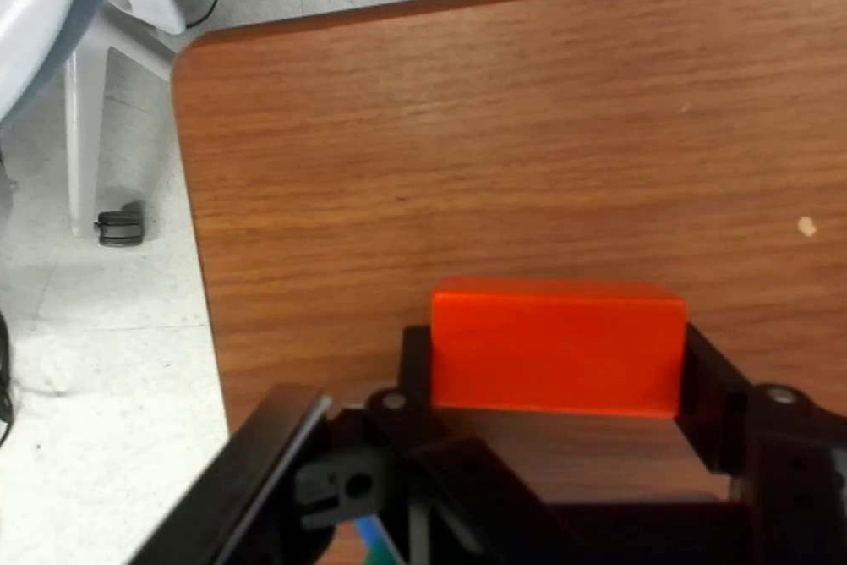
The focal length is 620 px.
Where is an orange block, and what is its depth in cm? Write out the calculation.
Position in the image: (558, 349)
Edge pixels: (431, 340), (684, 353)
Apparent span = sqrt((684 - 431)^2 + (353 - 340)^2) = 253 px
True span ≈ 6.0 cm
Depth = focal length * true span / apparent span = 620 * 6.0 / 253 = 14.7 cm
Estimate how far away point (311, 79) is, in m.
0.187
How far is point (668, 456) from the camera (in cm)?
19.1
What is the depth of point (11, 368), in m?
1.101
